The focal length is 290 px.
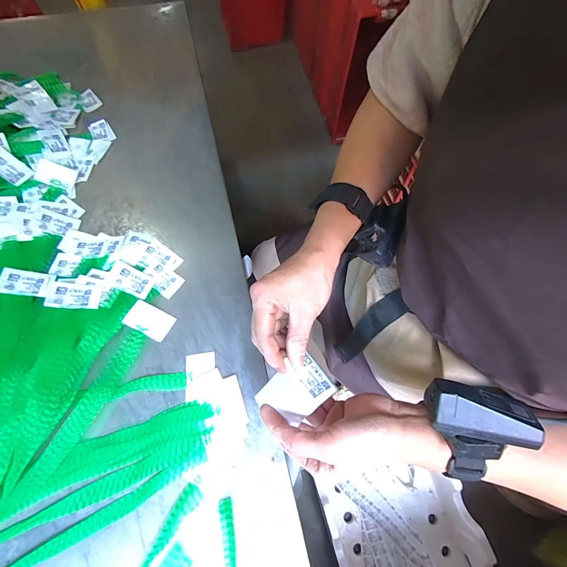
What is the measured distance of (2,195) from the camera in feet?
1.60

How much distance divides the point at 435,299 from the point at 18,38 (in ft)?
3.62

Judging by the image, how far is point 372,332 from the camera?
1.254 feet

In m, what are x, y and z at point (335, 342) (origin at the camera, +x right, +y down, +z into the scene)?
(0.090, 0.103, 0.507)

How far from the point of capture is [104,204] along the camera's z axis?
0.51m

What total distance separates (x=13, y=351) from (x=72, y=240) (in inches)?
7.25

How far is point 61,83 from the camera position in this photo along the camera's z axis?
0.64m

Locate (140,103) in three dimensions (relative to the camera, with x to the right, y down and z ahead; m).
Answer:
(-0.311, -0.392, 0.630)

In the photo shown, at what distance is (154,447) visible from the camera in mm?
349

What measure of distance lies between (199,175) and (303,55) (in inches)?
76.32

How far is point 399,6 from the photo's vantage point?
48.34 inches

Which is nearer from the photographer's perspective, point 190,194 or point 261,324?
point 261,324

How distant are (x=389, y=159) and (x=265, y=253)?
1.099ft

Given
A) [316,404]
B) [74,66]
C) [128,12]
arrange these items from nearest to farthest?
[316,404]
[74,66]
[128,12]

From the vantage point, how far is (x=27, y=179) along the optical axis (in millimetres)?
509

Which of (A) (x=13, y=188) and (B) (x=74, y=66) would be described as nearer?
(A) (x=13, y=188)

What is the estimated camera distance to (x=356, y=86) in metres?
1.52

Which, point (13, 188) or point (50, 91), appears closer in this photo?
point (13, 188)

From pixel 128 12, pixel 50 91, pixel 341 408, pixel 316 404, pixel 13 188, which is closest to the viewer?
pixel 316 404

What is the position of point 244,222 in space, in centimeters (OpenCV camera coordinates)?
(-21.3, -32.9, 156.8)

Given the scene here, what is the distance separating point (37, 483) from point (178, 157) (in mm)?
535

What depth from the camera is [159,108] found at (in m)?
0.62

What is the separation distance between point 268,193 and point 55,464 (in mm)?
1431
